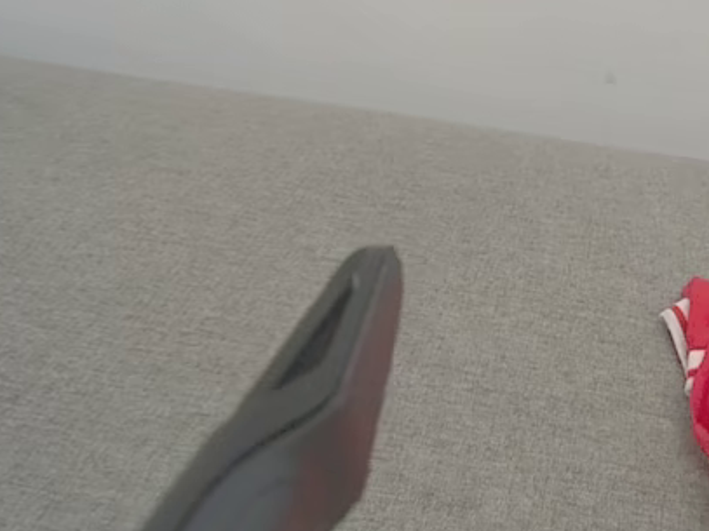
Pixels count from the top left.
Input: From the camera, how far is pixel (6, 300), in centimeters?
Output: 34.6 centimeters.
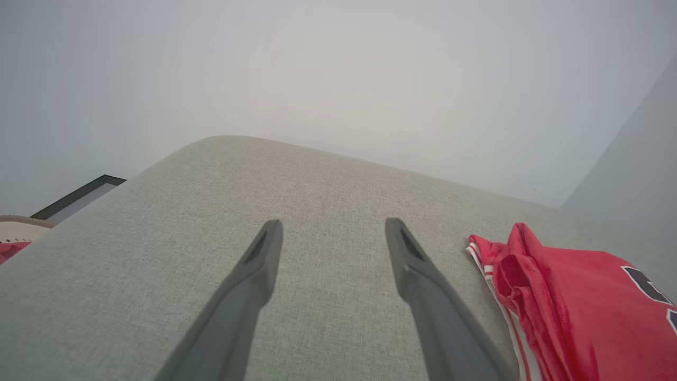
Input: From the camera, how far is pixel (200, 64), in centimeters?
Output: 60.4 centimeters.
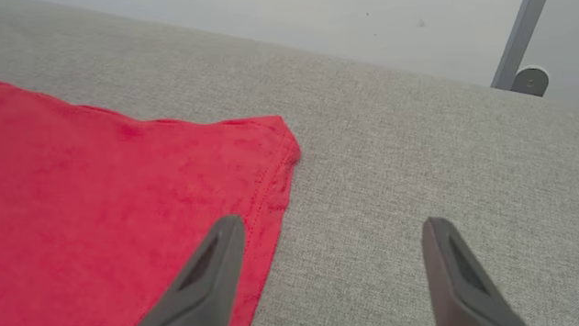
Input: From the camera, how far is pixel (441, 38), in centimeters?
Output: 51.4 centimeters.
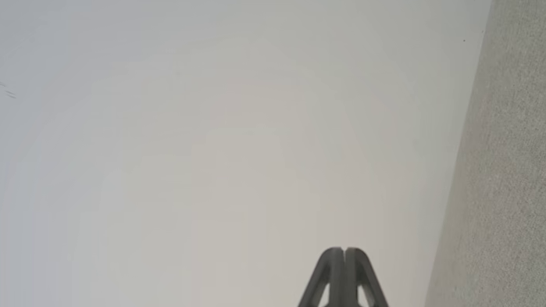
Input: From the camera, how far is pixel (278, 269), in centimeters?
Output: 63.5 centimeters.
